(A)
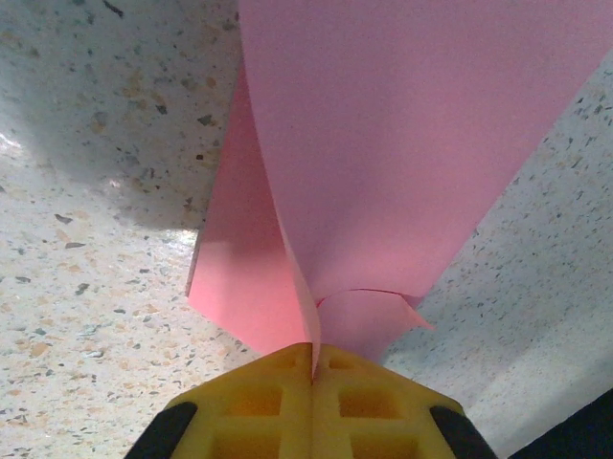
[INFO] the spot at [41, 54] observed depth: 61 mm
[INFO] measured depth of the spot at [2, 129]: 65 mm
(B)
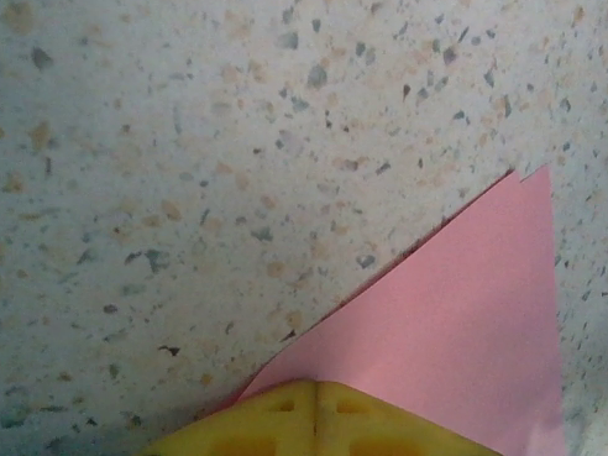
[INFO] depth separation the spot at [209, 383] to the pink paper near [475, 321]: 36 mm
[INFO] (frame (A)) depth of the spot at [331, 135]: 89 mm
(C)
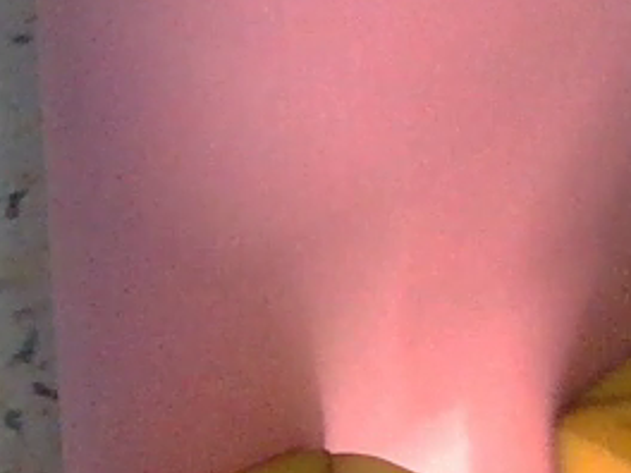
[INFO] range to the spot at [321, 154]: 97 mm
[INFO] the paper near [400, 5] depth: 96 mm
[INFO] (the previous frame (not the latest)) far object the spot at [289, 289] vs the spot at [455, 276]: the spot at [455, 276]
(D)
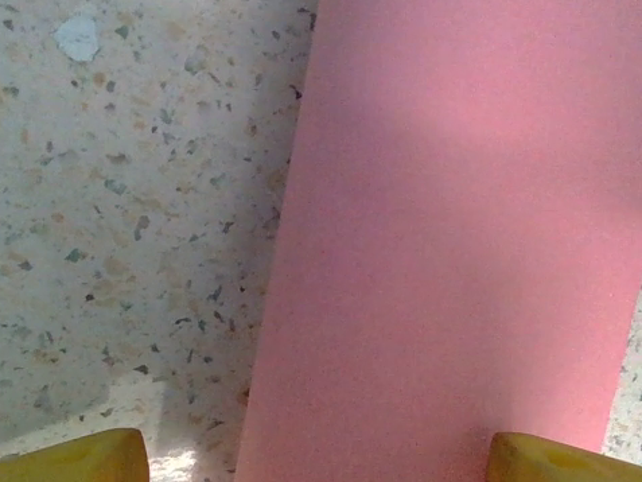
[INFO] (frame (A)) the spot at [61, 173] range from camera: 74 mm
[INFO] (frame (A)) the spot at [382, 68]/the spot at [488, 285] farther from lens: the spot at [488, 285]
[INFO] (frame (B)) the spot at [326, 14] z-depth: 72 mm
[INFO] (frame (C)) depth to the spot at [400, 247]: 105 mm
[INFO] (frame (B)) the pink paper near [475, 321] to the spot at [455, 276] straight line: 17 mm
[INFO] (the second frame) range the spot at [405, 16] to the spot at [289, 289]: 50 mm
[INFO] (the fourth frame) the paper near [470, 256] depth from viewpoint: 88 mm
